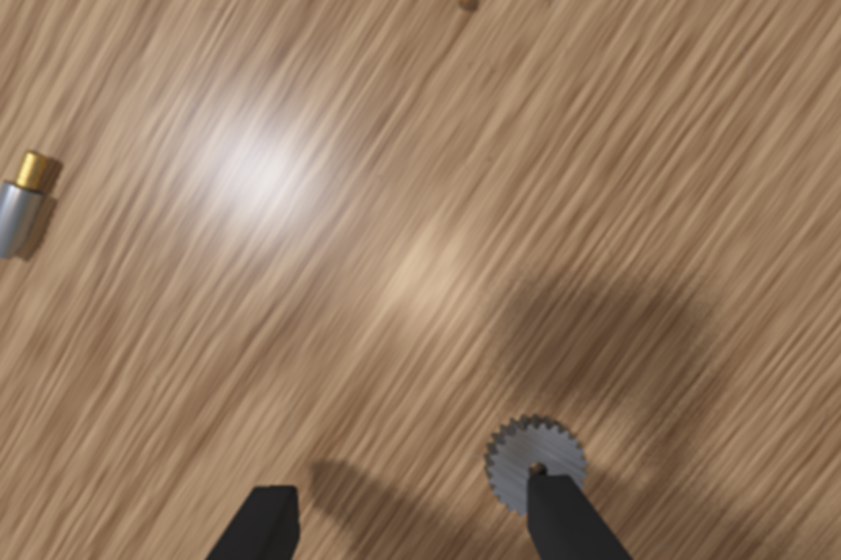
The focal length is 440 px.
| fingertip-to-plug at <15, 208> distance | 0.142 m |
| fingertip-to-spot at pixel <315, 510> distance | 0.045 m |
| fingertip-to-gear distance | 0.040 m |
